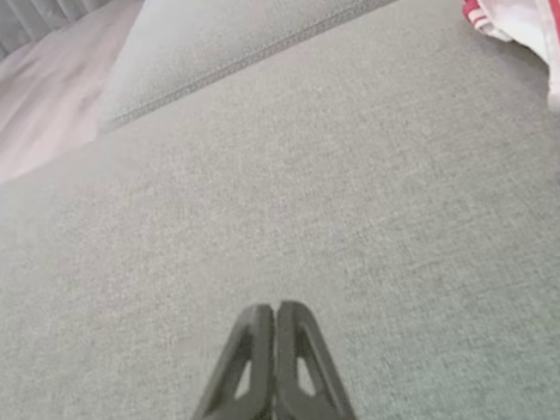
(1) which one closer to camera, the surface at (316, 266) or the surface at (126, 12)?
Solution: The surface at (316, 266).
(2) Say the depth of the surface at (166, 54). In cm, please.
Solution: 67.0 centimetres.
(3) The surface at (126, 12) to the surface at (316, 266), how far, in cm?
Solution: 321.6 centimetres.
(4) Please tell me the depth of the surface at (162, 41) as seen from the camera. In cm, please.
Solution: 70.1 centimetres.
(5) Looking at this photo, what's the depth of the surface at (557, 251), in cm?
Solution: 18.5 centimetres.
(6) distance from camera to the surface at (134, 332), in cm?
Solution: 23.3 centimetres.
(7) How far does the surface at (134, 332) sit from the surface at (557, 251), in cm?
Solution: 15.7 centimetres.
(8) Please tell me the depth of the surface at (321, 254) as seen from the camera. In cm, please.
Solution: 22.5 centimetres.
